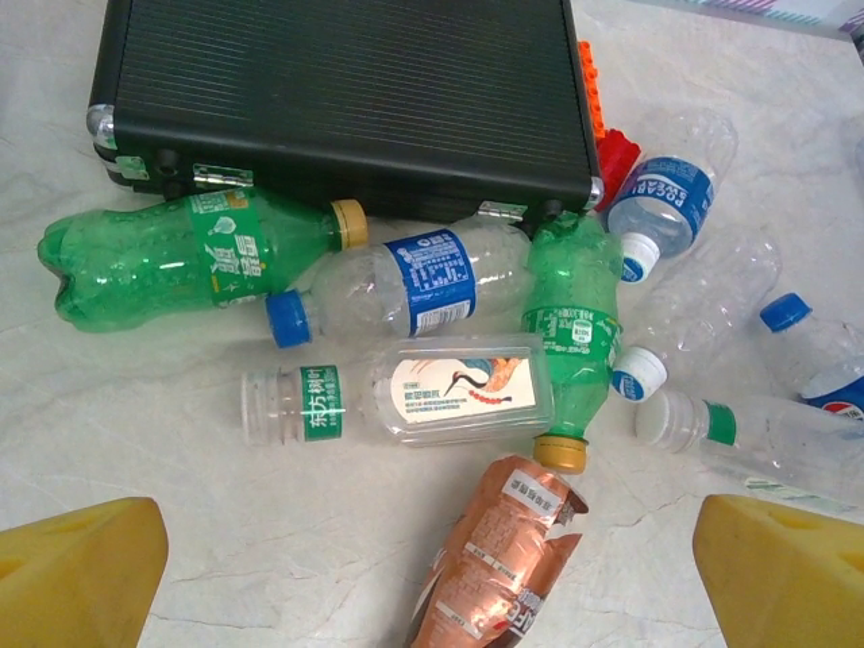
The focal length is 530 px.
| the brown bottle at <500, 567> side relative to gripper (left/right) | right |
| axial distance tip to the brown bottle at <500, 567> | 0.109 m |
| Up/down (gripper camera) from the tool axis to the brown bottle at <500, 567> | down |
